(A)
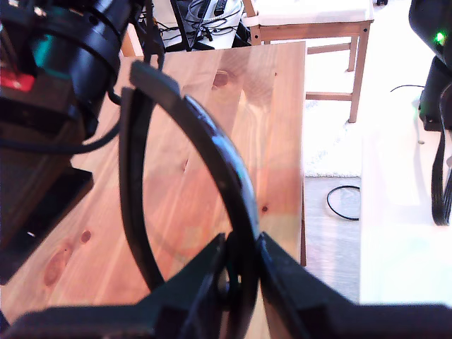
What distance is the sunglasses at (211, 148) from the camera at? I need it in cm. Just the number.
9.2
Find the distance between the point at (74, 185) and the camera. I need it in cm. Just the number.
20.9
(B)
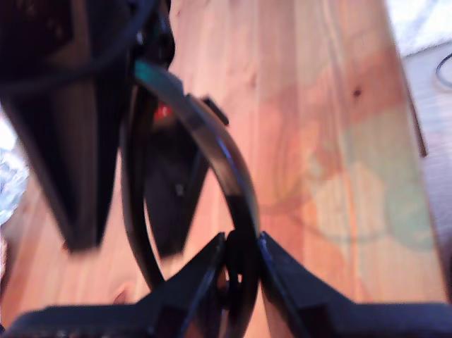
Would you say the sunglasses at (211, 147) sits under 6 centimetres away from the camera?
No.
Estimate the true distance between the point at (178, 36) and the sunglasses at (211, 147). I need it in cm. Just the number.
42.7
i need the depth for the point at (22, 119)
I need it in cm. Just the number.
9.5
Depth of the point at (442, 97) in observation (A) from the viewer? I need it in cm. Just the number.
30.1
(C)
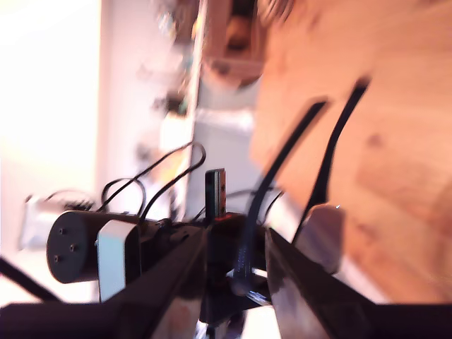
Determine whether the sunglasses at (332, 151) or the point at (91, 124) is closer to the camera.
sunglasses at (332, 151)
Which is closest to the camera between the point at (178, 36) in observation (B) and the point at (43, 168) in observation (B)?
point at (43, 168) in observation (B)
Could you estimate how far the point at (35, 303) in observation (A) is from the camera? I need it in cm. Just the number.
30.0
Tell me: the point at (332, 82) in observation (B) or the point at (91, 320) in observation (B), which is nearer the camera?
point at (91, 320) in observation (B)
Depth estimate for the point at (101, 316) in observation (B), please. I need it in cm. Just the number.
5.6
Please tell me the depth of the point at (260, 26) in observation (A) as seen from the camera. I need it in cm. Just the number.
132.3
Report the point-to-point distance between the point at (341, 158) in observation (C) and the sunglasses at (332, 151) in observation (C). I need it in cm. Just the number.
2.9
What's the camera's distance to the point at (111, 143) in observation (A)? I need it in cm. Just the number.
43.1
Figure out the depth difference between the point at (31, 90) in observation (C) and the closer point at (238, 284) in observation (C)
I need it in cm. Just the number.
279.2
